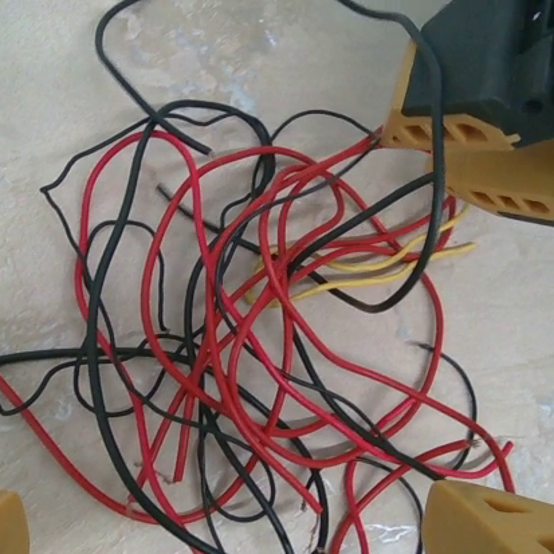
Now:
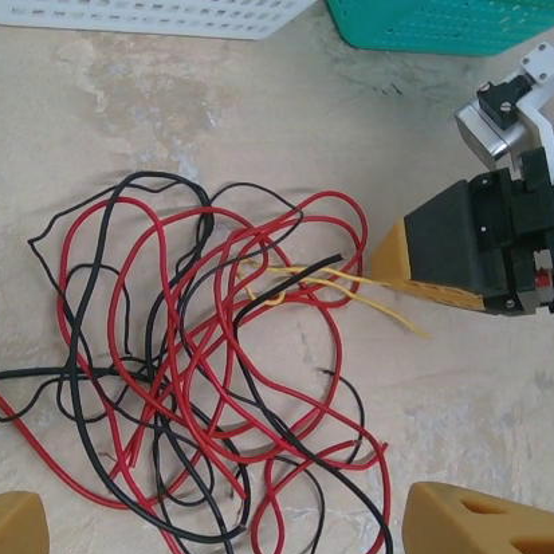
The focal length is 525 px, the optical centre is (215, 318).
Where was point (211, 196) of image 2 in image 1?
[271, 132]
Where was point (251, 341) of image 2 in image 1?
[324, 312]
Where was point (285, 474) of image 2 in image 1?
[372, 483]
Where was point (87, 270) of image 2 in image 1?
[113, 226]
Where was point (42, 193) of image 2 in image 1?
[60, 139]
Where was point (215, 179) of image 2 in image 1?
[276, 110]
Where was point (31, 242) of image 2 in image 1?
[45, 190]
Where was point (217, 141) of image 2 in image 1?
[279, 65]
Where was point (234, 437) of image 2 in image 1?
[304, 436]
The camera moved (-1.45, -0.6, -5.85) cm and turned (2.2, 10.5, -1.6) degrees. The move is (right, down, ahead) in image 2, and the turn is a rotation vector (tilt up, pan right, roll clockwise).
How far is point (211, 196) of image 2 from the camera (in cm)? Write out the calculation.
In image 1: (271, 132)
Lens distortion: small
With the camera's turn undone = (271, 132) rotated by (-2.2, -10.5, 1.6) degrees = (179, 155)
Parallax in y = 155 - 196 = -41 px
Pixels from centre = 155 - 318 = -163 px
Depth = (focal length × move down - pixels from centre × move ahead) / parallax = (525 × (-0.6) - (-163) × (-5.85)) / (-41) = (-315 - 953.55) / (-41) = -1268.55 / (-41) = 30.9 cm
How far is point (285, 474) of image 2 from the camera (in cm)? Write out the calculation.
In image 1: (372, 483)
Lens distortion: small
With the camera's turn undone = (372, 483) rotated by (-2.2, -10.5, 1.6) degrees = (268, 502)
Parallax in y = 502 - 474 = 28 px
Pixels from centre = 502 - 318 = 184 px
Depth = (focal length × move down - pixels from centre × move ahead) / parallax = (525 × (-0.6) - 184 × (-5.85)) / 28 = (-315 - (-1076.4)) / 28 = 761.4 / 28 = 27.2 cm
